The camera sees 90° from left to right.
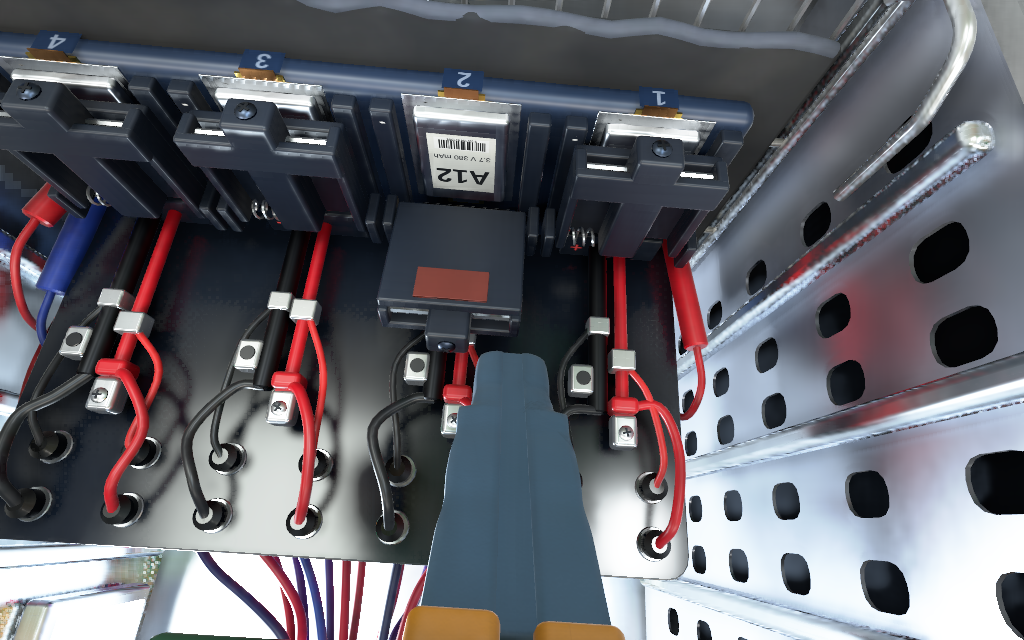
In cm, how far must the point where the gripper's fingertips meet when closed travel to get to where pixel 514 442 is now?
5.3

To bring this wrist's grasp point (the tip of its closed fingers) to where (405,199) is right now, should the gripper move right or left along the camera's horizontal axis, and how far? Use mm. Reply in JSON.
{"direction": "left", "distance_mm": 40}

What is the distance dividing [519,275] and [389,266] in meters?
0.044

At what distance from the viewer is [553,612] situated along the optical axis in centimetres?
7.3

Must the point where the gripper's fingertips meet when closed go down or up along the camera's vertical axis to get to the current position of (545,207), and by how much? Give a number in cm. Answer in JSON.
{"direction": "up", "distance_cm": 6.3}

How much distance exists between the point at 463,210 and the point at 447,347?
54 millimetres

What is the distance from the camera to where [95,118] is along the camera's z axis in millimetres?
157

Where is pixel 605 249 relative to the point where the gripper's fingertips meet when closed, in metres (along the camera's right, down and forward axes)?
(0.035, -0.044, 0.023)

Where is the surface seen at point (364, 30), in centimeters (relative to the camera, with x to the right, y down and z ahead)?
(-4.2, -8.2, 14.5)

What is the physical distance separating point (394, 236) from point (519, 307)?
5.1 cm

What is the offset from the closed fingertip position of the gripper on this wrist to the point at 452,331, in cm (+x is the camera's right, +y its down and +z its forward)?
(-1.8, -1.5, -0.3)

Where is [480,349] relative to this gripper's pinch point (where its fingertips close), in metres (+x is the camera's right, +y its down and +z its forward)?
(-0.012, -0.007, 0.033)

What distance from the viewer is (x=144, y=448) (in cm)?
17.2

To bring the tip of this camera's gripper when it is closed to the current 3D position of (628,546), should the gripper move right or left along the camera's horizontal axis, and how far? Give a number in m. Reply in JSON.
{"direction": "right", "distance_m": 0.041}

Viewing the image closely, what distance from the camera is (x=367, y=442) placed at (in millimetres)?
169

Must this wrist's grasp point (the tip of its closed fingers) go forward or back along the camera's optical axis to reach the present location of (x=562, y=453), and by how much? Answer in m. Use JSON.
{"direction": "back", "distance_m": 0.056}

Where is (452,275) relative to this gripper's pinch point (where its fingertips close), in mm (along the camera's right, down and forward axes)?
(-19, -33, 3)

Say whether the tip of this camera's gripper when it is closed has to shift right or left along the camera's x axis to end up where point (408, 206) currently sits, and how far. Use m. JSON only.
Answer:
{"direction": "left", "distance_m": 0.037}

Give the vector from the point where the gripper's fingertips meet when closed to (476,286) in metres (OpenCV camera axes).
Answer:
(-0.011, -0.029, 0.002)

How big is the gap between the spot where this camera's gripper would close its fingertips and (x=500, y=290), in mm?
28
